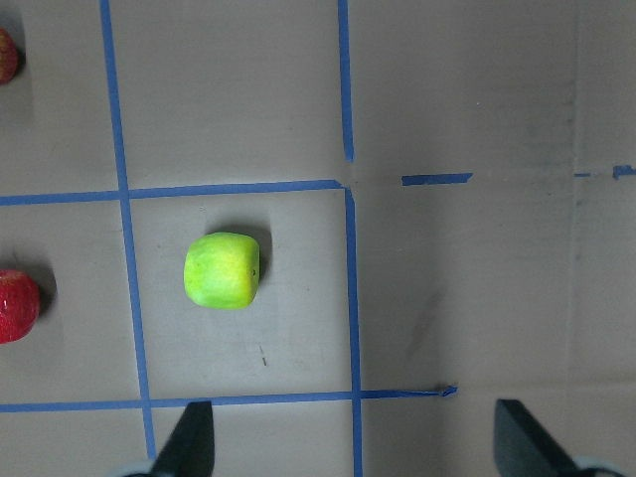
Q1. Where's the green apple seen at <223, 270> relative to the claw, left or right?
A1. Easy: left.

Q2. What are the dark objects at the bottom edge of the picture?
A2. They appear to be the fingers of the gripper to which the camera is attached.

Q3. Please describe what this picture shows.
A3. The picture shows a greyish surface marked with a grid of blue lines, on which a green apple and two red, apple-like fruits rest, with dark gripper fingers visible at the bottom edge.

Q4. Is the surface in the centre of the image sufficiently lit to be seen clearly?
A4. Yes, the surface is lit well enough to be seen clearly.

Q5. Determine how far the end effector tips are from the point seen at <15, 306>. Report lengths in cm.
A5. It's 43.6 centimetres.

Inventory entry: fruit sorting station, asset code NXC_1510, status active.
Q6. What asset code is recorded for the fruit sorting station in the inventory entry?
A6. The recorded asset code is NXC_1510.

